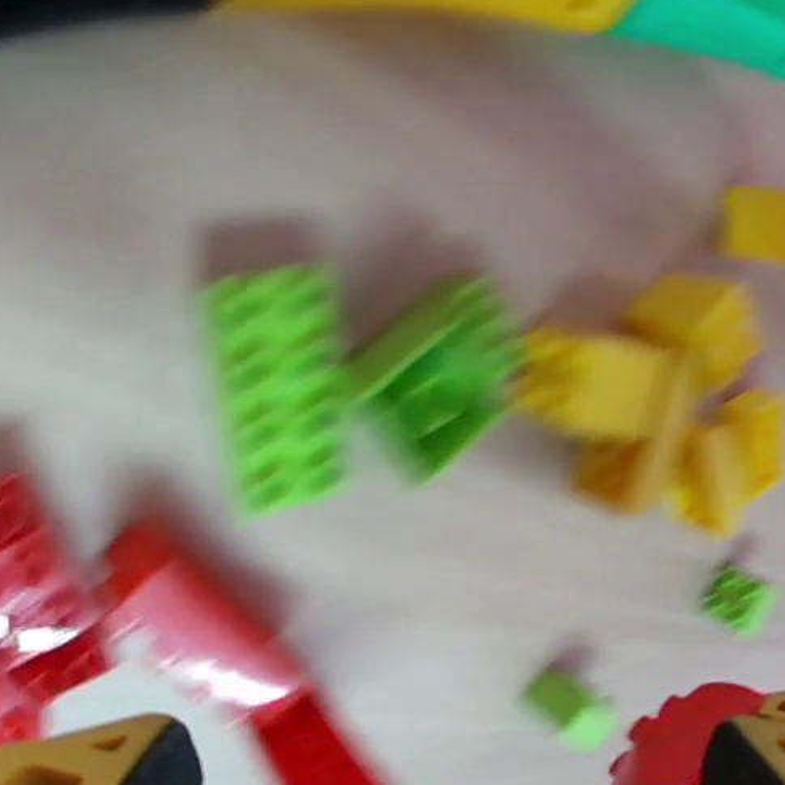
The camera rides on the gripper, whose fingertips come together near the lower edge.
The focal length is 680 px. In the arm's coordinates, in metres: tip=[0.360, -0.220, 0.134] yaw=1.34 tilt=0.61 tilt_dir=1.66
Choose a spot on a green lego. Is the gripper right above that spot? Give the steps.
Green lego: at (268, 319)
Going straight down, the gripper lands at: (215, 487)
Offset right in the image ≈ 0.013 m
Offset up in the image ≈ 0.049 m
Image right, in the arm's axes = (cos(yaw), sin(yaw)) = (cos(1.34), sin(1.34)) = (0.229, 0.973)
Image up, in the arm's axes = (-sin(yaw), cos(yaw)) = (-0.973, 0.229)
Move = offset right × image right + offset up × image up = 0.013 × (0.229, 0.973) + 0.049 × (-0.973, 0.229) = (-0.045, 0.024) m
Target = tip + move = (0.360, -0.220) + (-0.045, 0.024) = (0.315, -0.196) m
Distance to move = √((-0.045)² + 0.024²) = 0.051 m
Lined up (within 0.02 m)? 0.051 ≥ 0.02, so no
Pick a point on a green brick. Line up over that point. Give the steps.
Green brick: at (432, 374)
Going straight down, the gripper lands at: (215, 487)
Offset right in the image ≈ 0.048 m
Offset up in the image ≈ 0.035 m
Image right, in the arm's axes = (cos(yaw), sin(yaw)) = (cos(1.34), sin(1.34)) = (0.229, 0.973)
Image up, in the arm's axes = (-sin(yaw), cos(yaw)) = (-0.973, 0.229)
Move = offset right × image right + offset up × image up = 0.048 × (0.229, 0.973) + 0.035 × (-0.973, 0.229) = (-0.023, 0.055) m
Target = tip + move = (0.360, -0.220) + (-0.023, 0.055) = (0.337, -0.165) m
Distance to move = √((-0.023)² + 0.055²) = 0.060 m
Already lined up (within 0.02 m)? 0.060 ≥ 0.02, so no
